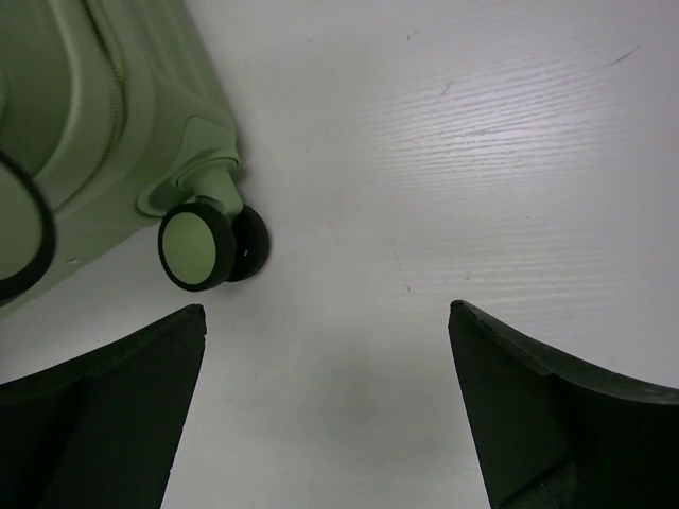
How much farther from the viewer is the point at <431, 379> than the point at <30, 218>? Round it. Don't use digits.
thirteen centimetres

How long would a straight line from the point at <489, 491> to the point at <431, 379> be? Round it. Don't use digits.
sixteen centimetres

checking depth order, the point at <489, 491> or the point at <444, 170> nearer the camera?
the point at <489, 491>

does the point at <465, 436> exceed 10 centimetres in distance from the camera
yes

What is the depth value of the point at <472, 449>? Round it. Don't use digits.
twenty-six centimetres

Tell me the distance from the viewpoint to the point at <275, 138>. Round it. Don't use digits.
twenty-nine centimetres

